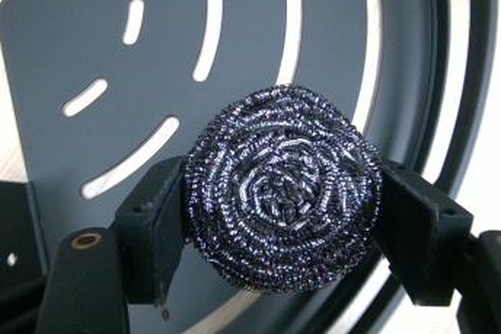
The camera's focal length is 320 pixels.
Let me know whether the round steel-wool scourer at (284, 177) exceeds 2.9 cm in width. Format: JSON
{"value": true}

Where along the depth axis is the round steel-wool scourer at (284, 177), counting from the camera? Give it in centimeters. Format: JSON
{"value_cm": 6.9}

